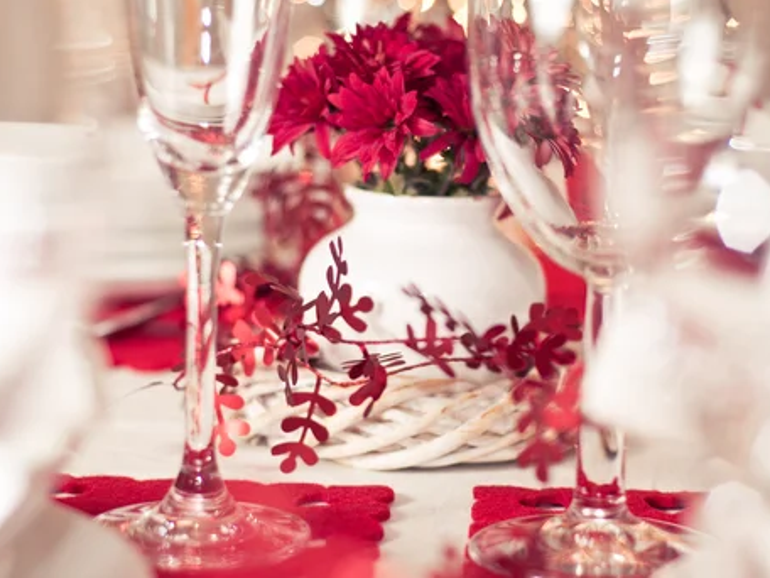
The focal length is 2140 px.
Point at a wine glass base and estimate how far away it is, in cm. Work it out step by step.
Position in the image: (211, 536)
Opposite edges: (97, 519), (308, 541)
Size in the image = √((308 - 97)² + (541 - 519)²) = 212 px
Physical size ≈ 7.5 cm
Distance from the camera = focal length × physical size / size in the image = 2140 × 7.5 / 212 = 75.7 cm
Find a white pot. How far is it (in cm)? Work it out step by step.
Position in the image: (428, 264)
Opposite edges: (301, 267), (541, 271)
Size in the image = √((541 - 301)² + (271 - 267)²) = 240 px
Physical size ≈ 10.2 cm
Distance from the camera = focal length × physical size / size in the image = 2140 × 10.2 / 240 = 91.0 cm
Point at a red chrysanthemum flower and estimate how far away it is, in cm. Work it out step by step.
Position in the image: (377, 120)
Opposite edges: (362, 168), (399, 71)
Size in the image = √((399 - 362)² + (168 - 71)²) = 104 px
Physical size ≈ 4.3 cm
Distance from the camera = focal length × physical size / size in the image = 2140 × 4.3 / 104 = 88.5 cm
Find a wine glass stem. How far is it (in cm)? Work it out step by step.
Position in the image: (200, 365)
Opposite edges: (200, 507), (203, 213)
Size in the image = √((203 - 200)² + (507 - 213)²) = 294 px
Physical size ≈ 10.6 cm
Distance from the camera = focal length × physical size / size in the image = 2140 × 10.6 / 294 = 77.2 cm
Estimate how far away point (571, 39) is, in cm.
73.9
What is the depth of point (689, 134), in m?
0.67
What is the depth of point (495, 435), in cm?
87.2
